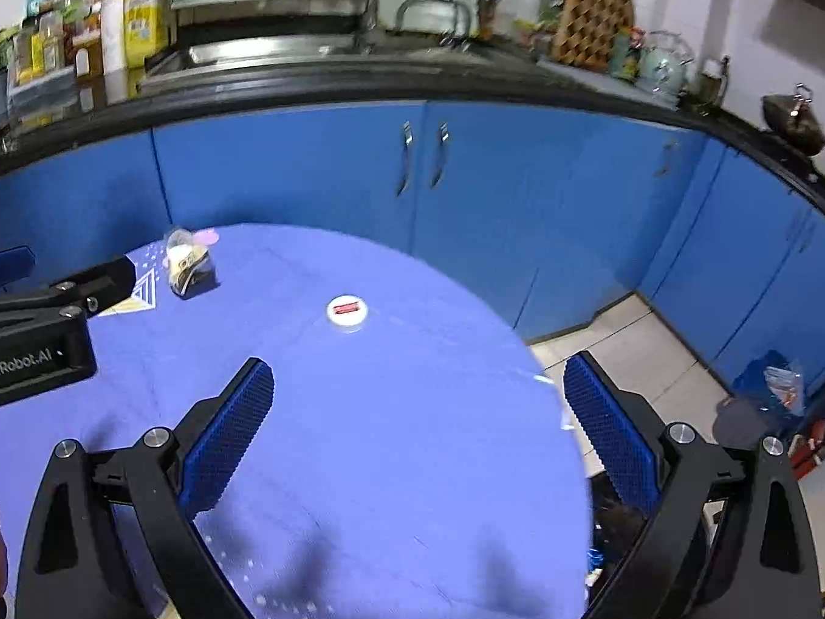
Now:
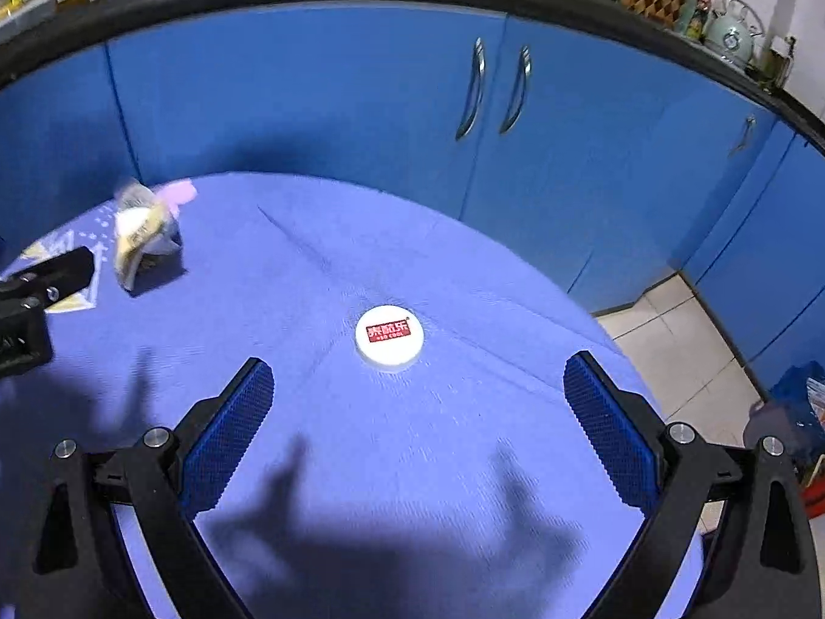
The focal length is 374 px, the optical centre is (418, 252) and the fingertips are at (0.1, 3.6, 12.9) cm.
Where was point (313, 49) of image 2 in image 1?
[285, 140]
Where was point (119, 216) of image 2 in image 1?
[169, 250]
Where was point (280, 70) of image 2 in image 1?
[264, 154]
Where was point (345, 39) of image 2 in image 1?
[308, 132]
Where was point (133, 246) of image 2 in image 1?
[183, 268]
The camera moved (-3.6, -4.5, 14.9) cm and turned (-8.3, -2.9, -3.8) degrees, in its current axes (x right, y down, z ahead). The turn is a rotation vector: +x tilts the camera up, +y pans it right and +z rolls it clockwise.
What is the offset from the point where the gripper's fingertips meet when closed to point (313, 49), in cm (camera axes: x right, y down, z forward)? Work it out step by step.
Match in image 1: (285, 140)
Lens distortion: too large to triangulate
Depth by eye ≈ 27.3 cm
Right of the camera ≈ -8.9 cm
Down from the camera ≈ -17.1 cm
Offset = (right, down, depth) - fingertips = (-8.9, -17.1, 27.3) - (0.1, 3.6, 12.9) = (-9.0, -20.7, 14.4) cm
If I closed now, would that point be between the fingertips? no
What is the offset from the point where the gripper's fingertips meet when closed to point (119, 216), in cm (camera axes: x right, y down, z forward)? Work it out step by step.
Match in image 1: (169, 250)
Lens distortion: too large to triangulate
Depth by eye ≈ 21.6 cm
Right of the camera ≈ -22.7 cm
Down from the camera ≈ -2.8 cm
Offset = (right, down, depth) - fingertips = (-22.7, -2.8, 21.6) - (0.1, 3.6, 12.9) = (-22.8, -6.4, 8.7) cm
If I closed now, would that point be between the fingertips? no
